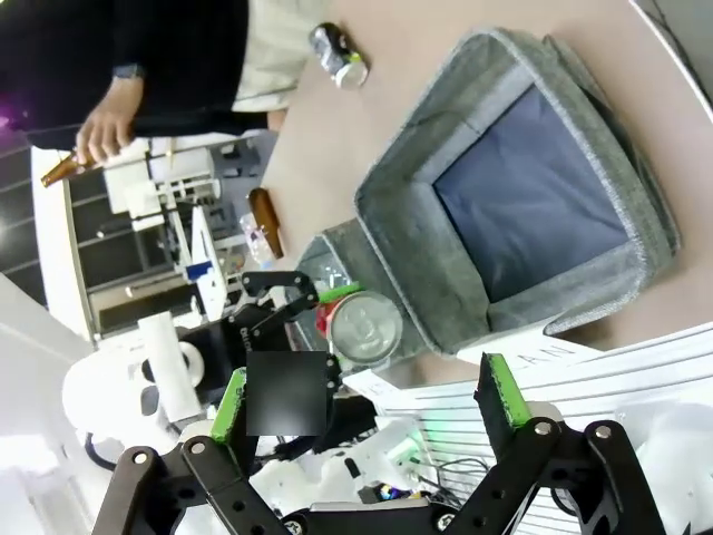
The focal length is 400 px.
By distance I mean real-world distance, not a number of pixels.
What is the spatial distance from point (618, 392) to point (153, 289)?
17.752ft

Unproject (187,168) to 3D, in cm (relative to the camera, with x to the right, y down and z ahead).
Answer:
(-188.9, -118.6, 417.8)

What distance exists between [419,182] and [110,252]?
17.328 feet

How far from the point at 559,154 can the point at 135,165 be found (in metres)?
4.713

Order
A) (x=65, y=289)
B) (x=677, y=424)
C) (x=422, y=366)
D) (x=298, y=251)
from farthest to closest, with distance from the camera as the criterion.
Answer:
1. (x=65, y=289)
2. (x=298, y=251)
3. (x=422, y=366)
4. (x=677, y=424)

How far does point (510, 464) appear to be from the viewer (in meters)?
0.085

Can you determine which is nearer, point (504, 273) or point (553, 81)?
point (553, 81)

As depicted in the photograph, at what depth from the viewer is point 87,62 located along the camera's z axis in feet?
1.798

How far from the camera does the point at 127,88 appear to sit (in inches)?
21.61

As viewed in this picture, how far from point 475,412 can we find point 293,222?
1.933ft

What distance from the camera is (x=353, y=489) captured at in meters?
0.935

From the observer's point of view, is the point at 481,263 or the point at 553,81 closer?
the point at 553,81

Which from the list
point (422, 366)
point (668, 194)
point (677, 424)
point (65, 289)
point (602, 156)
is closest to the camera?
point (602, 156)

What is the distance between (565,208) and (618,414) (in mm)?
343

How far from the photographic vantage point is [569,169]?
322 millimetres

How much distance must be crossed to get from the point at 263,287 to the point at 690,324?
378 mm

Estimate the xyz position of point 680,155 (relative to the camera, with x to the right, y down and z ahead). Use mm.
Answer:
(248, -92, 231)

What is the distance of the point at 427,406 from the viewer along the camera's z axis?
3.073ft

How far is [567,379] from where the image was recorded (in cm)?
54.7

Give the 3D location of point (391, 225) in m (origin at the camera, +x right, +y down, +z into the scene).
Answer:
(0.042, -0.059, 0.486)

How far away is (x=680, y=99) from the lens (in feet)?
0.703

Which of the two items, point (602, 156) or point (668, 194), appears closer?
point (602, 156)

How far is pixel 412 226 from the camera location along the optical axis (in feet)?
1.615
